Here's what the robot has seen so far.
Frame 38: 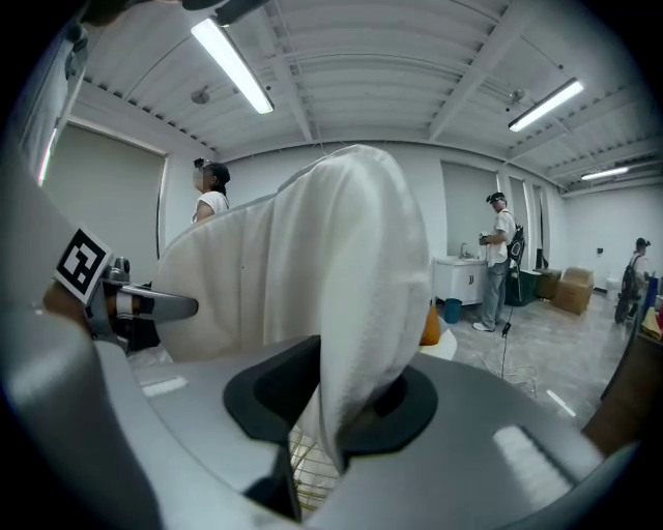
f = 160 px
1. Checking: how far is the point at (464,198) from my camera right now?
2.03 m.
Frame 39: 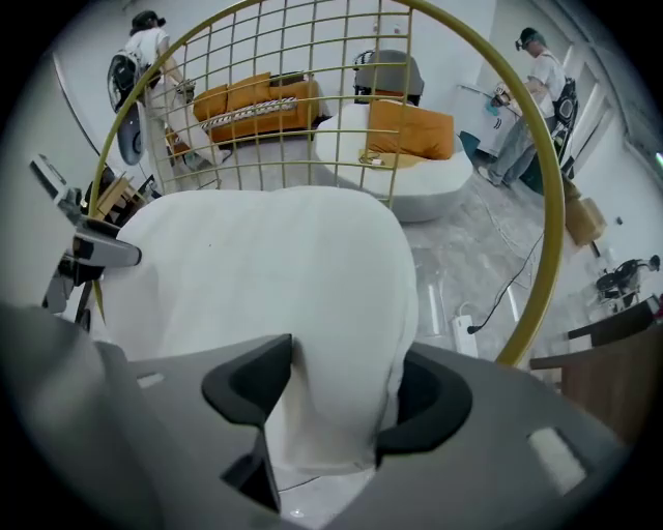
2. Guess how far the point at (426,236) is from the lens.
0.73 m.
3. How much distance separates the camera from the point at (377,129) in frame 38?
1.87 m.
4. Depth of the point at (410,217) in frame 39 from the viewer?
0.71 m.
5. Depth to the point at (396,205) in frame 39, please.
0.66 m.
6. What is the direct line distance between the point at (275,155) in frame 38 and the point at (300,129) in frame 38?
0.57 m.
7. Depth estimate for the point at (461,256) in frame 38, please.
2.05 m.
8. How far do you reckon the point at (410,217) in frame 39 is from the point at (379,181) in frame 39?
0.23 m.
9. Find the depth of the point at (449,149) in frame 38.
1.92 m.
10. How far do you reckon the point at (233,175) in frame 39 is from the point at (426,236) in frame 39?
1.39 m.
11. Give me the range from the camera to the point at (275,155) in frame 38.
2.17 m.
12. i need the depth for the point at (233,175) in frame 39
0.99 m.
